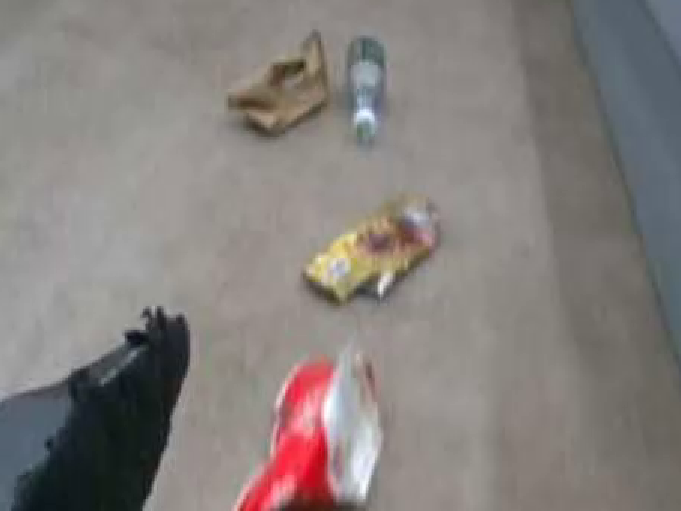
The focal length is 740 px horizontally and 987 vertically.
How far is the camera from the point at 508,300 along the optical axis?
755 millimetres

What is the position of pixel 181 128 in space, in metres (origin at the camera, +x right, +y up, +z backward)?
(-0.203, 0.121, -1.005)

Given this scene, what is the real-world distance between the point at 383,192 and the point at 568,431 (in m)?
0.376

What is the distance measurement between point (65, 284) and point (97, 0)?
0.723 meters

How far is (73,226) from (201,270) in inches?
5.98

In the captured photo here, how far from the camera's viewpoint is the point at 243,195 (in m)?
0.888

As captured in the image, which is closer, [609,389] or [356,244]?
[609,389]

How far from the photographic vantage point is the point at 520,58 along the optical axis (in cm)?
130.9

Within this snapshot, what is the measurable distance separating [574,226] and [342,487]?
1.584 feet

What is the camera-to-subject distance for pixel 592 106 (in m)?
1.164

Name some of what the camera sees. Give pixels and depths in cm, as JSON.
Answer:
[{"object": "red-white packet", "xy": [311, 449], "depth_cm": 51.3}, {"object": "tan paper", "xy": [279, 88], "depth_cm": 100.9}]

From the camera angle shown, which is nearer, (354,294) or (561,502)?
(561,502)

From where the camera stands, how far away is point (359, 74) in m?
1.048

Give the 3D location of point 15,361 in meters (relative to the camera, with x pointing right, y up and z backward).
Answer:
(-0.273, -0.069, -0.656)

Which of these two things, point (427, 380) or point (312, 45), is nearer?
point (427, 380)

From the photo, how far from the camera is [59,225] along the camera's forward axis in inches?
32.14

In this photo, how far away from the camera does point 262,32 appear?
4.257 feet

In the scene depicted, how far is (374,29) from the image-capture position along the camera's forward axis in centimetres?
135.4
